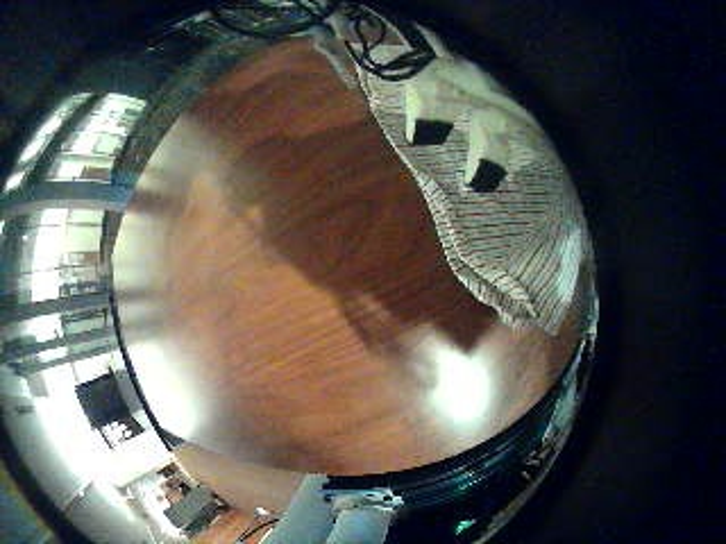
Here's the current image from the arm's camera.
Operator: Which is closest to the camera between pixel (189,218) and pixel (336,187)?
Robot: pixel (336,187)
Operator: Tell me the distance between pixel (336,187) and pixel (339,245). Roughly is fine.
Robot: about 4 cm
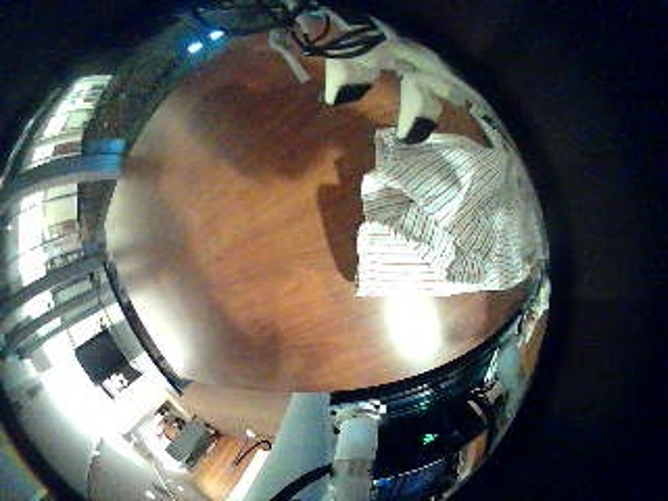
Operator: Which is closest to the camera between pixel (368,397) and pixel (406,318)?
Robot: pixel (406,318)
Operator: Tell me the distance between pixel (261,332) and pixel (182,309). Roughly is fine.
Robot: about 18 cm
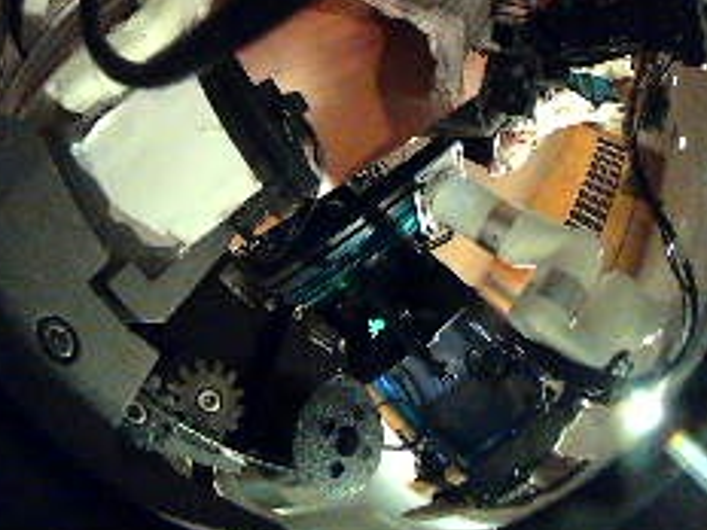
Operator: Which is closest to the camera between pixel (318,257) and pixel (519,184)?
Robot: pixel (318,257)
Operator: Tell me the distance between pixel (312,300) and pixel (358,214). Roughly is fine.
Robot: about 19 cm
